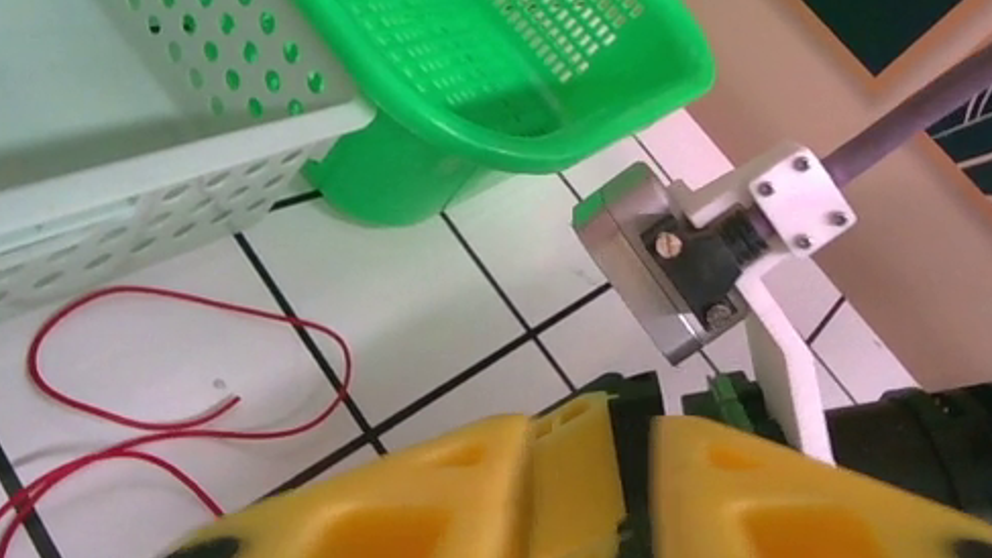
**Is the tool tip closer to the white basket at (137,92) or the green basket at (510,37)?
1. the green basket
2. the white basket**
2

